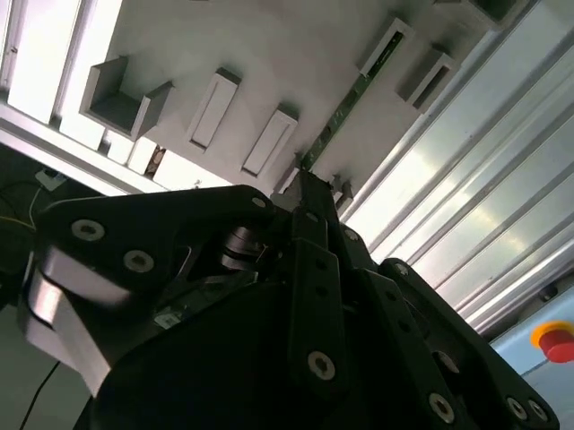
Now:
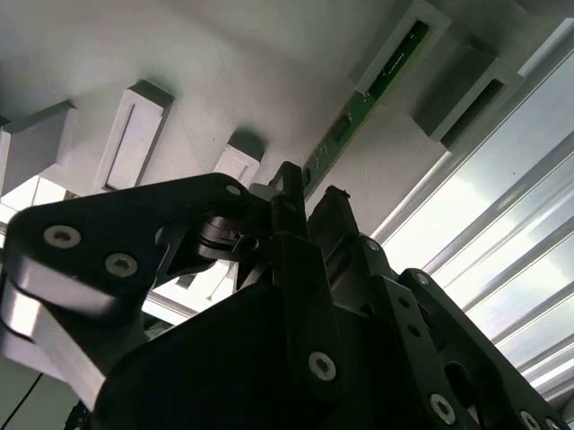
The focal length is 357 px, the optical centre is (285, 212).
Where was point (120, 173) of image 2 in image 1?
[202, 130]
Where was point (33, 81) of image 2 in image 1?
[149, 69]
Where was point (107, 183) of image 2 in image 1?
[192, 138]
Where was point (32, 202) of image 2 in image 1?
[130, 156]
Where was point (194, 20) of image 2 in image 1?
[258, 29]
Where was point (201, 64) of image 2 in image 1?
[261, 57]
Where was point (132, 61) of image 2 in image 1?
[216, 55]
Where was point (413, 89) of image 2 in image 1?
[397, 73]
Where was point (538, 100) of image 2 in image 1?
[479, 81]
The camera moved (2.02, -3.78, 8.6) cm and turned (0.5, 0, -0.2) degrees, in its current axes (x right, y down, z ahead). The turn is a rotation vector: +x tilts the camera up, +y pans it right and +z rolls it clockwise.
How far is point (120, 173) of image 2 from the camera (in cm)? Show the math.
In image 1: (202, 130)
Lens distortion: small
With the camera's turn undone = (202, 130) rotated by (-0.5, 0, 0.2) degrees = (202, 133)
Parallax in x = 202 − 120 = 82 px
Pixels from centre = 202 − 285 = -83 px
Depth = (focal length × move right − pixels from centre × move ahead) ÷ parallax = (357 × 2.02 − (-83) × 8.6) ÷ 82 = (721.14 − (-713.8)) ÷ 82 = 1434.94 ÷ 82 = 17.5 cm
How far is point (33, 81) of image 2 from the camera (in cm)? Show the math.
In image 1: (149, 69)
Lens distortion: small
With the camera's turn undone = (149, 69) rotated by (-0.5, 0, 0.2) degrees = (150, 72)
Parallax in x = 150 − 33 = 117 px
Pixels from centre = 150 − 285 = -135 px
Depth = (focal length × move right − pixels from centre × move ahead) ÷ parallax = (357 × 2.02 − (-135) × 8.6) ÷ 117 = (721.14 − (-1161)) ÷ 117 = 1882.14 ÷ 117 = 16.1 cm
